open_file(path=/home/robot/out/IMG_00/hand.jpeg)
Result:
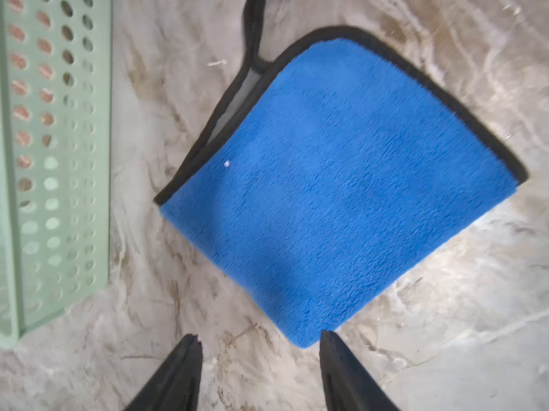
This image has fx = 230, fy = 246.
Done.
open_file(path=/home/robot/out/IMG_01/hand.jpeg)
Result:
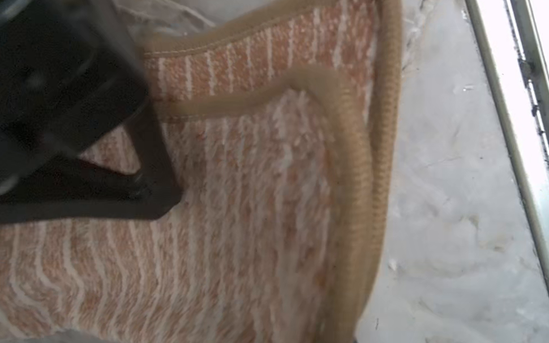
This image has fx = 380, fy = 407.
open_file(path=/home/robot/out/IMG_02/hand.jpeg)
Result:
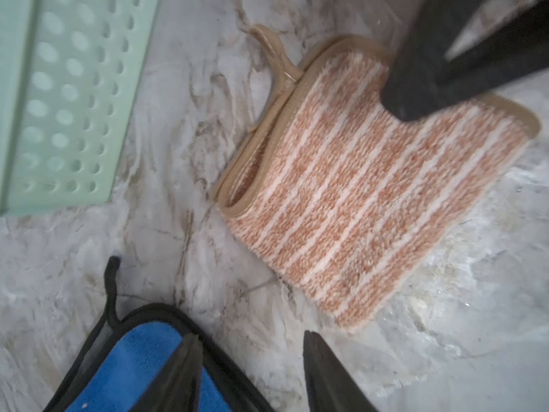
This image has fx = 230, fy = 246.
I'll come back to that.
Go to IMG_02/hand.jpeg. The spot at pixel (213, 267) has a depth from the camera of 174 mm.
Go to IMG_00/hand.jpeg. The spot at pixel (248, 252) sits 174 mm from the camera.
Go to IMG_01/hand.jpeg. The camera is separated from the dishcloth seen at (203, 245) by 167 mm.
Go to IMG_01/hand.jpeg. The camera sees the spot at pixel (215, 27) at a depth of 164 mm.
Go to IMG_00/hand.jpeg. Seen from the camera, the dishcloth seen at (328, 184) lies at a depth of 155 mm.
